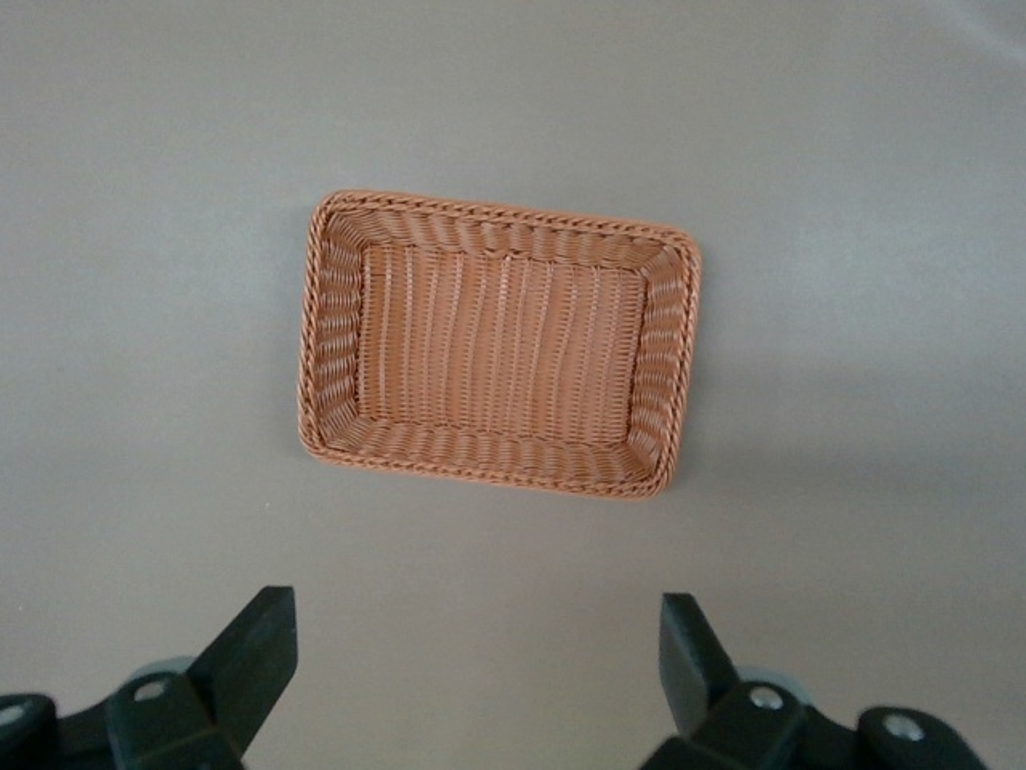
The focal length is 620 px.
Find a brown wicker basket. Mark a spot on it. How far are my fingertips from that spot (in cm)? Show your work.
Where the fingertips would meet: at (479, 626), depth ≈ 16.4 cm
Brown wicker basket: at (489, 344), depth ≈ 60.6 cm
Forward = object depth − fingertip depth = 60.6 − 16.4 = 44.2 cm
Right of the fingertips ≈ -1.7 cm
Down from the fingertips ≈ -10.9 cm
Total distance = √(forward² + right² + down²) = √(44.2² + (-1.7)² + (-10.9)²) = 45.6 cm
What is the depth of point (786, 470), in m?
0.615
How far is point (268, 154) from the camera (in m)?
0.589
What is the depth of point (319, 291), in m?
0.552
